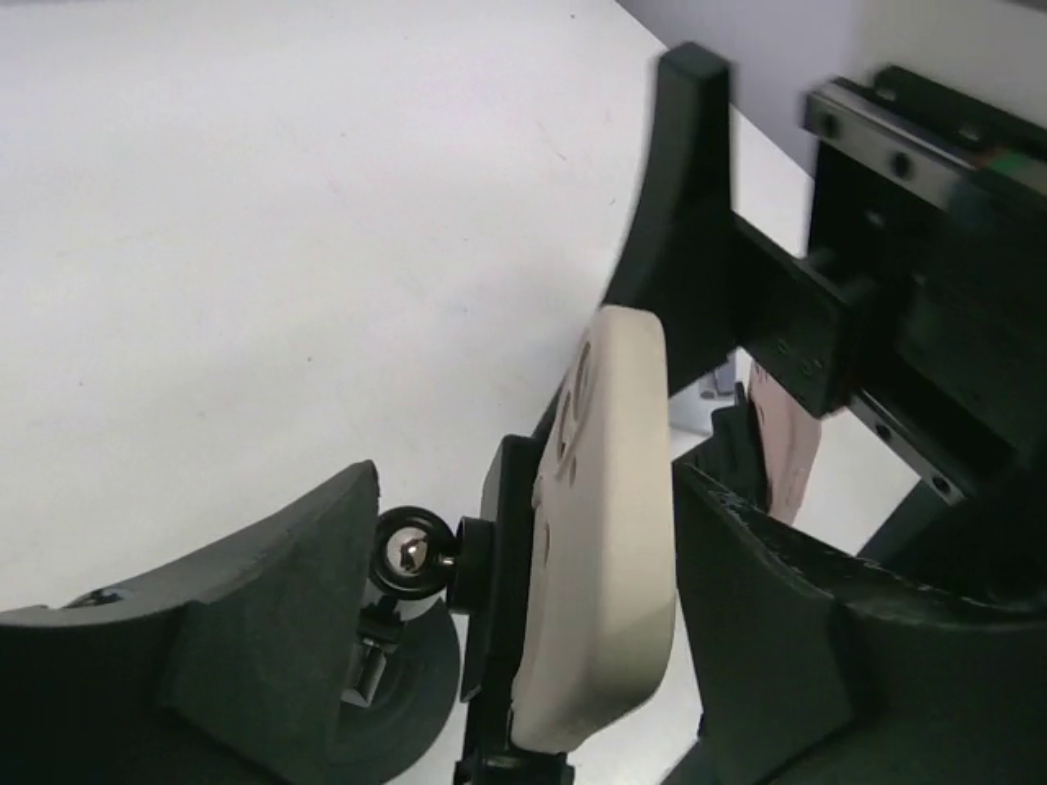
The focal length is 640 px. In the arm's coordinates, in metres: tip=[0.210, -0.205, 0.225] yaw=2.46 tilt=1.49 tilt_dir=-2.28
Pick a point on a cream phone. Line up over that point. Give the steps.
Cream phone: pixel (609, 524)
Spot straight below the gripper: (479, 539)
Gap right in the picture ≈ 0.002 m
Gap up in the picture ≈ -0.029 m, after correcting for the viewing angle (in raw pixels, the point is above the landing spot)
Picture right, in the arm's axes = (cos(yaw), sin(yaw)) = (cos(2.46), sin(2.46)) = (-0.777, 0.630)
Picture up, in the arm's axes = (-sin(yaw), cos(yaw)) = (-0.630, -0.777)
Move = gap right × picture right + gap up × picture up = 0.002 × (-0.777, 0.630) + (-0.029) × (-0.630, -0.777) = (0.017, 0.024) m
Target = tip + move = (0.210, -0.205) + (0.017, 0.024) = (0.227, -0.181) m
Distance to move = √(0.017² + 0.024²) = 0.029 m
Lined up before moving (within 0.02 m)? 0.029 ≥ 0.02, so no
